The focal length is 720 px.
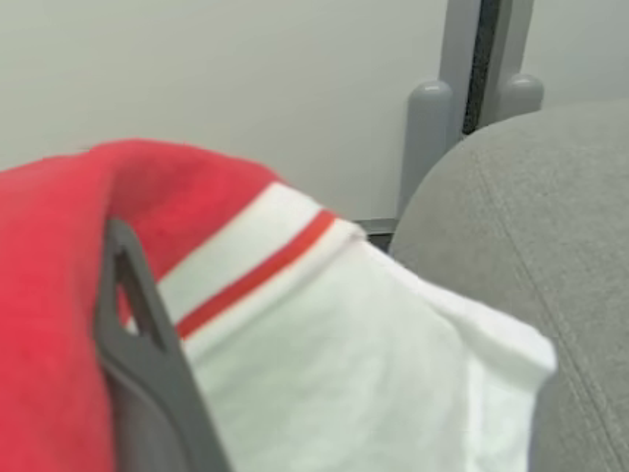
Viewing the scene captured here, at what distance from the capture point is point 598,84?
2.532ft

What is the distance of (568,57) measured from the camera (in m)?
0.750

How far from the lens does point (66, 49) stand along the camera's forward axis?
65.6cm

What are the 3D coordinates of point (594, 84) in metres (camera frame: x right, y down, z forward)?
(0.253, -0.144, 0.771)

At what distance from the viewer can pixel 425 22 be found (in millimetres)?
705

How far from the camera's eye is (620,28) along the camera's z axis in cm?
73.8

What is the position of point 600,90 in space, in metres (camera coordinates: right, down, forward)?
(0.260, -0.139, 0.777)

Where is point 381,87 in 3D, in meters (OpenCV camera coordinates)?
(0.062, -0.144, 0.739)

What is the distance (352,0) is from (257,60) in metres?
0.099

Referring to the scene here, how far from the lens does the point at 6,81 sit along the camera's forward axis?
665 millimetres

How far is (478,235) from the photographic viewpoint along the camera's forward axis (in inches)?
16.40

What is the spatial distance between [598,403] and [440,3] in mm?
472

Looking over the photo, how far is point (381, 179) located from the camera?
80.5 cm

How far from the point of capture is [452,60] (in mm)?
735
